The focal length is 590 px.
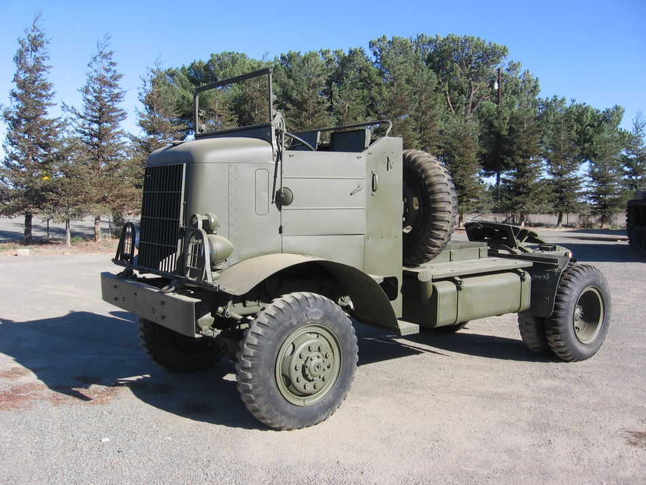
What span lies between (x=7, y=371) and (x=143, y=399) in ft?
5.57

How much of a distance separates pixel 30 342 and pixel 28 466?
3.54 metres

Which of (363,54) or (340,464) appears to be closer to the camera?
(340,464)

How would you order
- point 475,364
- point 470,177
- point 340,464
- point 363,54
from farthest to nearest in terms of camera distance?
point 363,54, point 470,177, point 475,364, point 340,464

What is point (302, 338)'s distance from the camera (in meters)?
4.65

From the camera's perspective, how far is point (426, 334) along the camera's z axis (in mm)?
8141

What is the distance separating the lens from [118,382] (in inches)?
224

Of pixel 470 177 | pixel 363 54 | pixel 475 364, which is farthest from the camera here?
pixel 363 54

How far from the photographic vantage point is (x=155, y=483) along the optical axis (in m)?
3.68

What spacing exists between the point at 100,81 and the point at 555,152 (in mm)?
29199

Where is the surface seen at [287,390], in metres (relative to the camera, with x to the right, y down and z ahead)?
(-0.27, 1.15, 4.61)

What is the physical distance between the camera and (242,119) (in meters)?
32.0

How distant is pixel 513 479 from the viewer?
383 centimetres

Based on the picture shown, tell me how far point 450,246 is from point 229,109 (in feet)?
87.3

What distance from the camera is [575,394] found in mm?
5531

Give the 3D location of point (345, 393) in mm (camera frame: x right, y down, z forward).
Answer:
(181, 1240, 4879)

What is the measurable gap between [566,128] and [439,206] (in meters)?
39.9

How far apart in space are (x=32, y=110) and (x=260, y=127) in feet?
67.0

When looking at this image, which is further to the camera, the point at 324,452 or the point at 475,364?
the point at 475,364

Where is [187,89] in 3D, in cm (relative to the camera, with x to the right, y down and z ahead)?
(-821, -926, 3597)

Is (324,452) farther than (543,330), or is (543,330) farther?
(543,330)

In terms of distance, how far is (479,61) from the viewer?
170 ft

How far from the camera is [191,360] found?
238 inches
